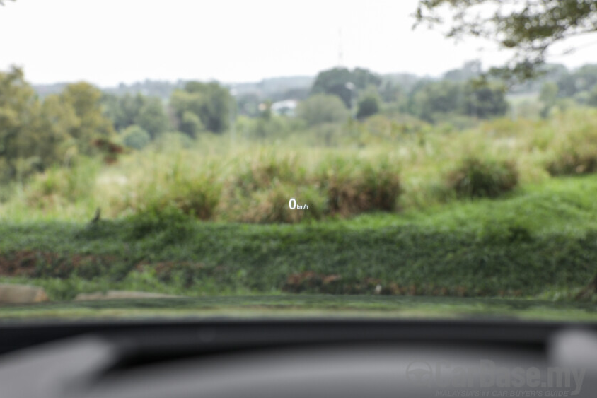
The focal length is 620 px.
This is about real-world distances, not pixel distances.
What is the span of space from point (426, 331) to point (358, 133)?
13911 mm

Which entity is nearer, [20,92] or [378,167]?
[378,167]

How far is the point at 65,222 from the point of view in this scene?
1044 centimetres

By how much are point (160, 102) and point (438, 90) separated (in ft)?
28.6

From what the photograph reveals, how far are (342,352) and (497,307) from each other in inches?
24.9

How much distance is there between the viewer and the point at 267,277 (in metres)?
7.29

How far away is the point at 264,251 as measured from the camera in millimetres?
7925

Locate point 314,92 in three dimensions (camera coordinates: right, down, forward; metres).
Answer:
(0.44, -2.97, 17.20)

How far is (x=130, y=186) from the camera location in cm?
1124

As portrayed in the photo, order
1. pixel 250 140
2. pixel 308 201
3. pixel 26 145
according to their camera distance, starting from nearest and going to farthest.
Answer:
pixel 308 201 < pixel 250 140 < pixel 26 145

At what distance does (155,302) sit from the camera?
61.5 inches

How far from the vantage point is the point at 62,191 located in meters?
13.9

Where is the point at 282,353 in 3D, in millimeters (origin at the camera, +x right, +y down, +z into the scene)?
(-24, 234, 937)

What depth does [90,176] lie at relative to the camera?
556 inches

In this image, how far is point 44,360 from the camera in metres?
0.93

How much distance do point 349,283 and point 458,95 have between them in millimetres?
13617

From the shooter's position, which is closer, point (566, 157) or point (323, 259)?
point (323, 259)

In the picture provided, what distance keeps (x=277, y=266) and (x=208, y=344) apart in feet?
21.8

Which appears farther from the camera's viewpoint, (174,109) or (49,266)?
(174,109)

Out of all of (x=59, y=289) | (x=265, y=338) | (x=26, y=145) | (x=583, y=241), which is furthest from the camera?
(x=26, y=145)

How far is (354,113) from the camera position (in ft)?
54.7

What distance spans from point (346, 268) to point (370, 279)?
0.41 meters

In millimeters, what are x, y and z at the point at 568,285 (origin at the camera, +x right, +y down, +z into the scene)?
(2916, 940, 6706)
